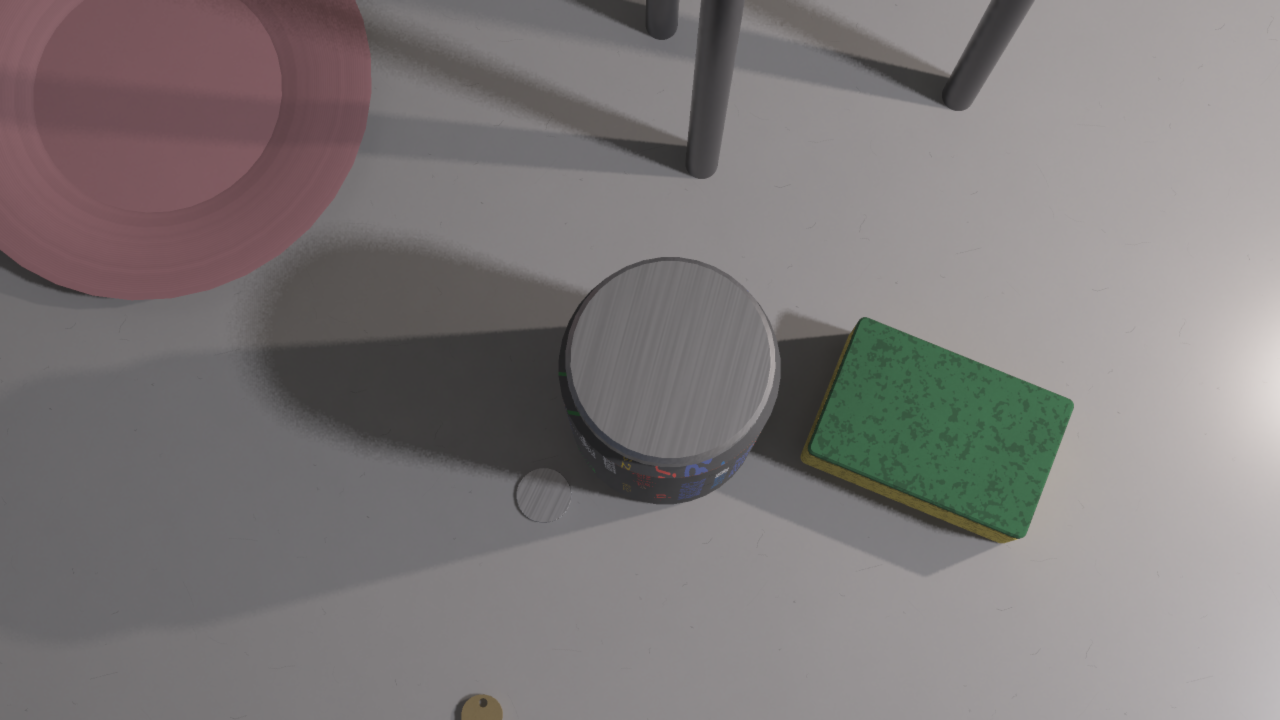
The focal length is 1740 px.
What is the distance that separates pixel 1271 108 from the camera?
81.6cm

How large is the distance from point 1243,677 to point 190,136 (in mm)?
538

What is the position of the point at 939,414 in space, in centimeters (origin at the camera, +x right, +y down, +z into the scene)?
(13.0, 2.4, 75.2)

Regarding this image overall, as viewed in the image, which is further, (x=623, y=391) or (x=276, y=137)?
(x=276, y=137)

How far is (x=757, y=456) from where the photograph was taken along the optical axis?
2.587 feet

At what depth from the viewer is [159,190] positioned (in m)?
0.805

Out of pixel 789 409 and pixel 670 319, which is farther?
pixel 789 409

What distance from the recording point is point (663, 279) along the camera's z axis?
653 millimetres

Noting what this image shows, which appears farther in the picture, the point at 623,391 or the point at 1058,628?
the point at 1058,628

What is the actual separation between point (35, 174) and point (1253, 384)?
568 mm

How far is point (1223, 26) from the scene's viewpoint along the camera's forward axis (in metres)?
0.823

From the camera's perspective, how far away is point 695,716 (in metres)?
0.769

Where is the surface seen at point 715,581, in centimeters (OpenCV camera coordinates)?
(3.4, 9.9, 77.9)

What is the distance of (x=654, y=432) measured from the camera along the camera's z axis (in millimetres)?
643

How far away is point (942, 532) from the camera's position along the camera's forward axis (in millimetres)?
783

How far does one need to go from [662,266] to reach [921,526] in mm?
207

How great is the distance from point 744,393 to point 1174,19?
0.328m
